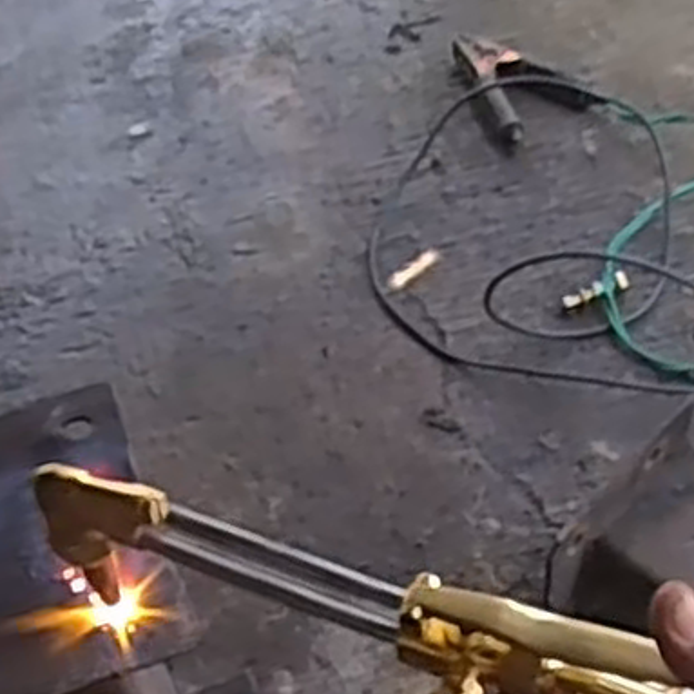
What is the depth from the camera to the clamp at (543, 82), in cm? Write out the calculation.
Opposite edges: (454, 38), (599, 106)
Physical size across the view ~ 13.6 cm
Size in the image = sqrt((599 - 454)**2 + (106 - 38)**2) = 160 px
Focal length ~ 1260 px
Distance from the camera = focal length * physical size / size in the image = 1260 * 13.6 / 160 = 107.1 cm
